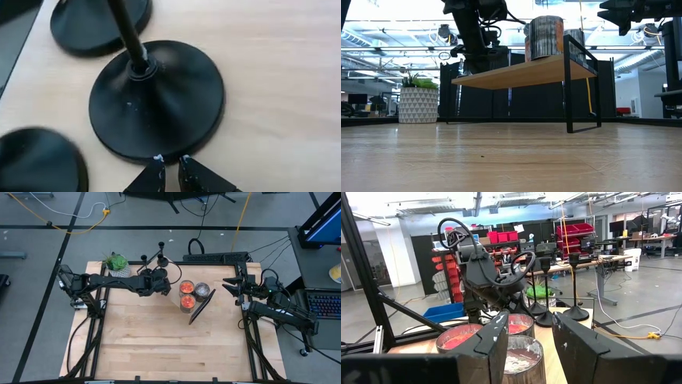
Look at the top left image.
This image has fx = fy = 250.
what move, relative to the hand itself, reaches the candle stick holders at x=156, y=99
Answer in cm. Number only. Positive means left and up and forward. 0.5, 2.3, 2.4
